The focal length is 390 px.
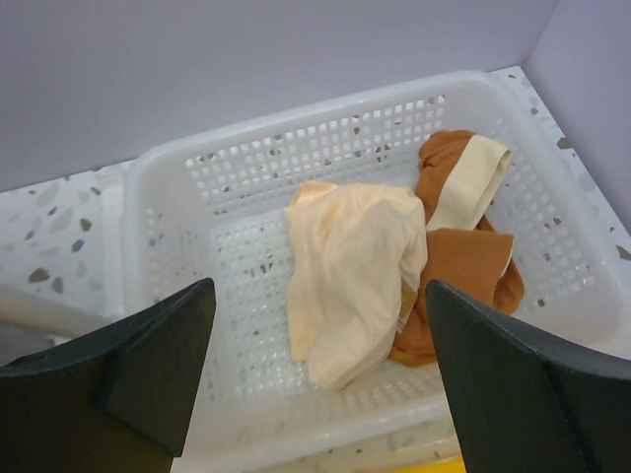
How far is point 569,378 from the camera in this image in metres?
0.063

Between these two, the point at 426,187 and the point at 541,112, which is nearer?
the point at 426,187

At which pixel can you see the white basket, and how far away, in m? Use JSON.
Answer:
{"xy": [245, 163], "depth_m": 0.364}

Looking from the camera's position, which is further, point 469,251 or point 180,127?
point 180,127

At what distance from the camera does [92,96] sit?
37.1 centimetres

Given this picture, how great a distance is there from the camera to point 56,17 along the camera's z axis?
0.985 feet

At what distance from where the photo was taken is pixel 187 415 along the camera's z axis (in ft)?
0.396

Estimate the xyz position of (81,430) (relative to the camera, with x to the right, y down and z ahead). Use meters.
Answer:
(-0.043, 0.033, 0.068)

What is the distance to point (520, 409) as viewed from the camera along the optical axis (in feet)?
0.259

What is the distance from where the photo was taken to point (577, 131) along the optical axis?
43.4 cm

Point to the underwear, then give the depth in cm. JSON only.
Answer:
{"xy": [349, 266], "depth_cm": 31.3}

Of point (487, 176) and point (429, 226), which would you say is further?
point (429, 226)

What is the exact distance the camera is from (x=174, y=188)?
0.353 metres

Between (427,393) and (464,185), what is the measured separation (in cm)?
19.3

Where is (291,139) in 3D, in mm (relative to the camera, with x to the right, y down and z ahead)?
(-30, -95, 358)

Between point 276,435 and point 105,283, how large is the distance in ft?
0.841

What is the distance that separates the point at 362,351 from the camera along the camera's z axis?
0.963 ft

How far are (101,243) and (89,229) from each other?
1.02 inches

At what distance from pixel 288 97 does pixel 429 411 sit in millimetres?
350

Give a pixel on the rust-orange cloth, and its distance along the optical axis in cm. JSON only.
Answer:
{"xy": [462, 261], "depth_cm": 32.2}
